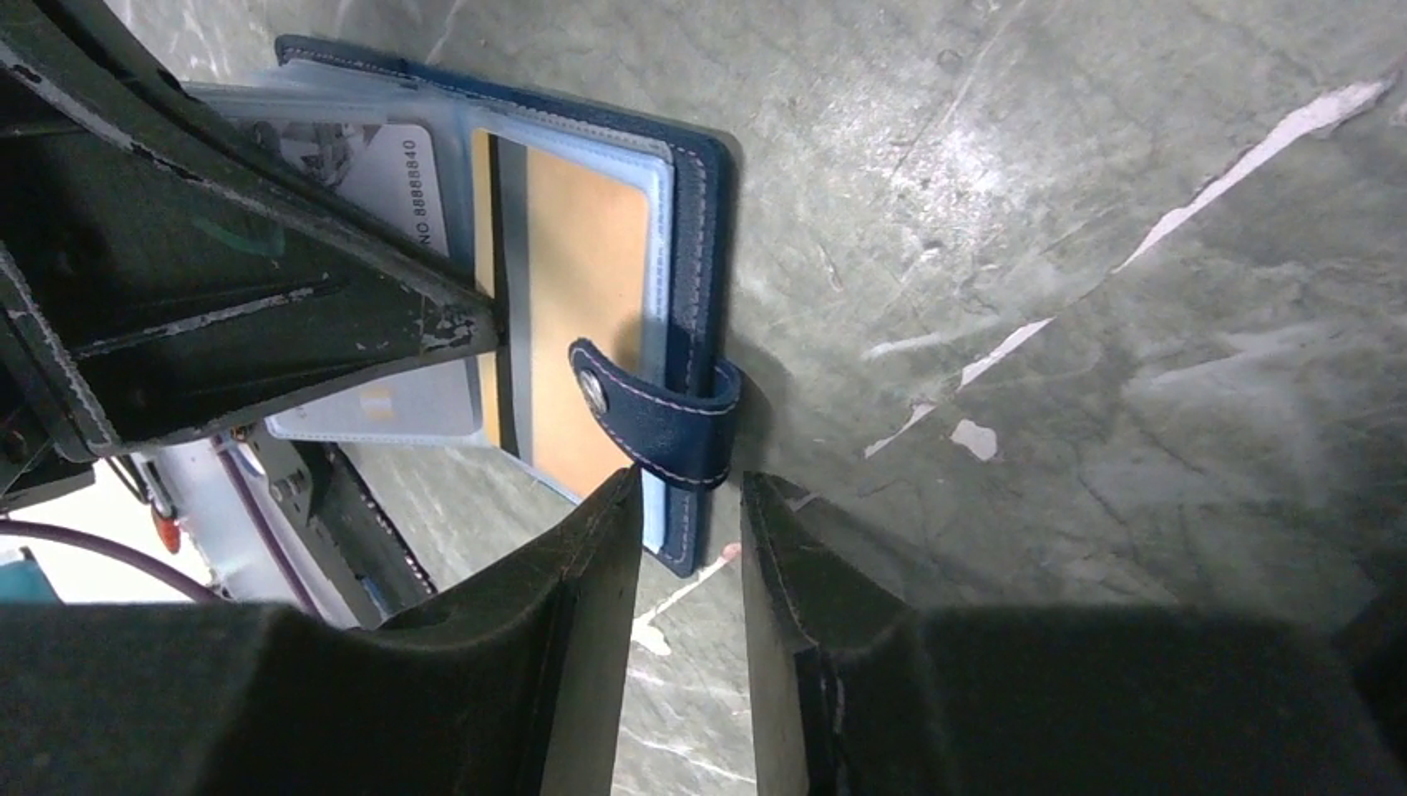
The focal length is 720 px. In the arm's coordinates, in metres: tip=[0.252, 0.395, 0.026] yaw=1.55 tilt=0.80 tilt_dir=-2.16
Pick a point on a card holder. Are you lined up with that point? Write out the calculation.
Card holder: at (666, 415)
Where the gripper would land if it went straight down: (688, 485)
Offset right in the picture: about -0.002 m
Offset up in the picture: about 0.017 m
Picture right, in the arm's axes = (cos(yaw), sin(yaw)) = (cos(1.55), sin(1.55)) = (0.021, 1.000)
Picture up, in the arm's axes = (-sin(yaw), cos(yaw)) = (-1.000, 0.021)
Move = offset right * picture right + offset up * picture up = -0.002 * (0.021, 1.000) + 0.017 * (-1.000, 0.021) = (-0.017, -0.002) m
New position = tip + move = (0.252, 0.395) + (-0.017, -0.002) = (0.235, 0.393) m
Distance to move = sqrt((-0.017)^2 + (-0.002)^2) = 0.017 m
Lined up (within 0.02 m)? 0.017 < 0.02, so yes
